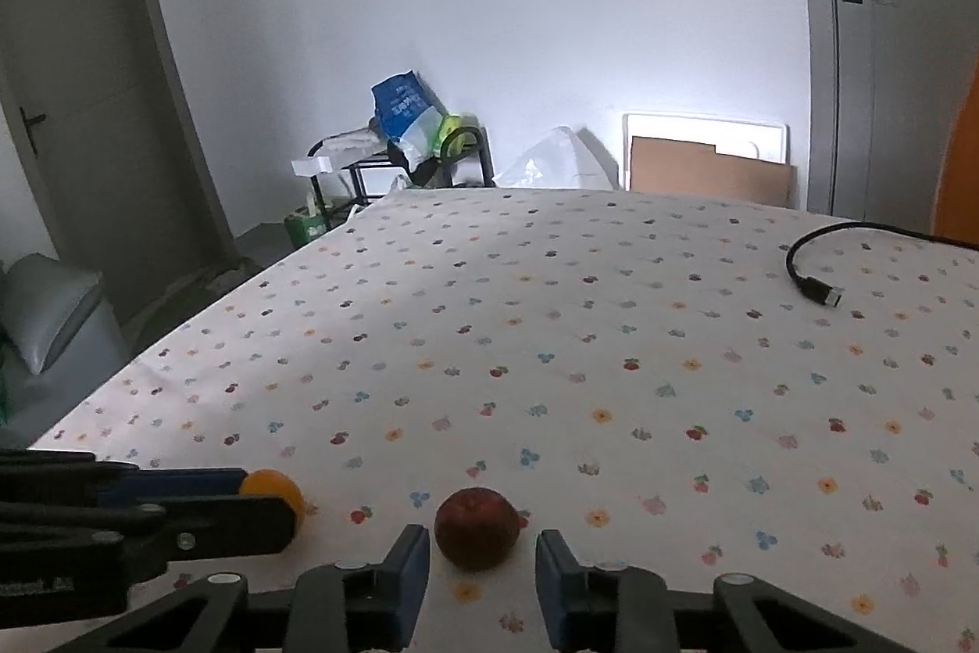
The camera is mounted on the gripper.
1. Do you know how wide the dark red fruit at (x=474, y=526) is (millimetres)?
26 mm wide.
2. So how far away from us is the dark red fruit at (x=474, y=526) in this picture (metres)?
Approximately 0.173 m.
